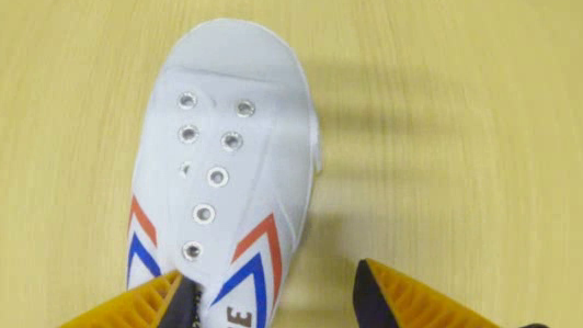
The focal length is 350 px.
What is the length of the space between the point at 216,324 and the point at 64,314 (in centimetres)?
10.0

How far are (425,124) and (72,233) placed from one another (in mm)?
214

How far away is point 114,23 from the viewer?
209 millimetres

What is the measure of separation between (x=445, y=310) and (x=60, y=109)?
24.0cm

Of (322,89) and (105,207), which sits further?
(322,89)

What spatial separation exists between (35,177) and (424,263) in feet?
0.760

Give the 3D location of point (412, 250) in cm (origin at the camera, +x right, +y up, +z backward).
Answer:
(6.4, -5.3, -17.4)

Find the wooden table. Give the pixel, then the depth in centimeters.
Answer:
(486, 170), 18.7 centimeters

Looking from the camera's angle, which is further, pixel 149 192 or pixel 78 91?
pixel 78 91

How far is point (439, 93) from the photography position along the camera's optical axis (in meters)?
0.201

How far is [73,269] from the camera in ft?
0.530

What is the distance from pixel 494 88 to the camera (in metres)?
0.204

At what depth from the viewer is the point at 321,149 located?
0.613 ft

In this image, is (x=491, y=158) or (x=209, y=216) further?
(x=491, y=158)

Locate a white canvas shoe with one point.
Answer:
(221,170)

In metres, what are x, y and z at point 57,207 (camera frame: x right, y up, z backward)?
(-0.134, -0.033, -0.171)

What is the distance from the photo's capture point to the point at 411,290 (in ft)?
0.408

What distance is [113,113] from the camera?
190mm

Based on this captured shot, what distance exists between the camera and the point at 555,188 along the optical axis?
18.6 cm
